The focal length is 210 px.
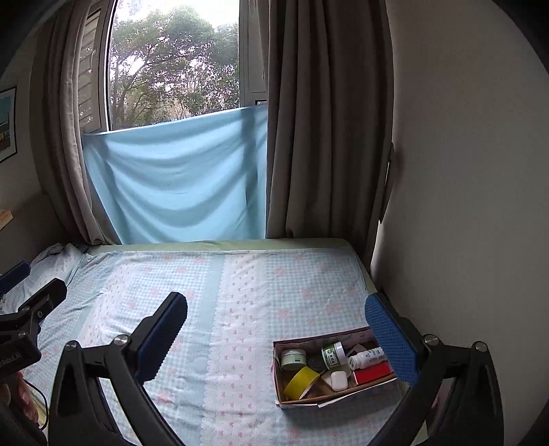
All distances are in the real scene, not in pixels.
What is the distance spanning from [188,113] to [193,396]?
3.986 feet

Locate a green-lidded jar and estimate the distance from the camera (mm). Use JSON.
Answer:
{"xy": [293, 358], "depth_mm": 474}

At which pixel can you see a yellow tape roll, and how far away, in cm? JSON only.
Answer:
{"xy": [301, 382], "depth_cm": 39.6}

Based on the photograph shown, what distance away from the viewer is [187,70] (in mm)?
783

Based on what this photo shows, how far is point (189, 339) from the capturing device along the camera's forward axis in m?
0.583

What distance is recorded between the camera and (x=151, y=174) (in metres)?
1.032

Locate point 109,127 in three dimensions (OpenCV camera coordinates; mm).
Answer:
(-1024, -666, 871)

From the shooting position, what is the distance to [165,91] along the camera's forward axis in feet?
2.721

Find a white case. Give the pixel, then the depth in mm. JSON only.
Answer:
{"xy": [338, 379], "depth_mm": 436}

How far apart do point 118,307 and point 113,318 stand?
5.7 cm

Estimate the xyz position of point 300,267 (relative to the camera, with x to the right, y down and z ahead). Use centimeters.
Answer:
(10.7, 13.5, 85.3)

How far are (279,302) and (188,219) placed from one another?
790 mm

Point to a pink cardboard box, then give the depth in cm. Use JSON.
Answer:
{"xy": [280, 394], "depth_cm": 37.6}

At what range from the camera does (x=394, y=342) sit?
0.077 m

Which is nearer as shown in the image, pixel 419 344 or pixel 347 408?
pixel 419 344

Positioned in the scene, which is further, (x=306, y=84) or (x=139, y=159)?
(x=139, y=159)

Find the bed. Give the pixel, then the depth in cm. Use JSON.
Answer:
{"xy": [240, 284], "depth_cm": 78.7}

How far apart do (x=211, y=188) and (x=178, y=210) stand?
0.850 feet

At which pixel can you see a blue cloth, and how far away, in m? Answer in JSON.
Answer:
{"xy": [175, 181], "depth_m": 1.070}

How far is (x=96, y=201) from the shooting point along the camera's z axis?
994mm

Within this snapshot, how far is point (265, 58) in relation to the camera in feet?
2.169

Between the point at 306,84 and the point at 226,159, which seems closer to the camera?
the point at 306,84

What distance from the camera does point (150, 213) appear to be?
1158mm
